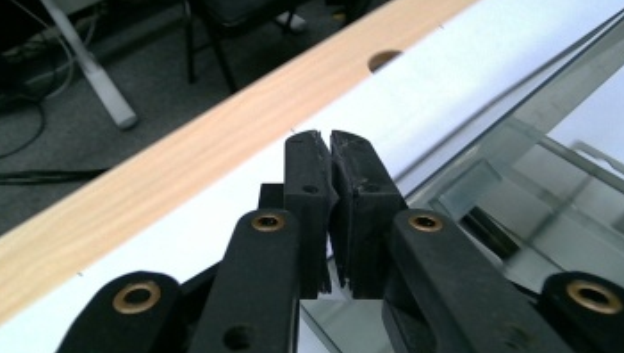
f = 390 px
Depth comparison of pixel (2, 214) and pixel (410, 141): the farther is pixel (2, 214).
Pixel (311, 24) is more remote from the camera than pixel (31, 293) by 128.2 centimeters.
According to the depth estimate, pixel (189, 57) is 123.7 centimeters from the camera.
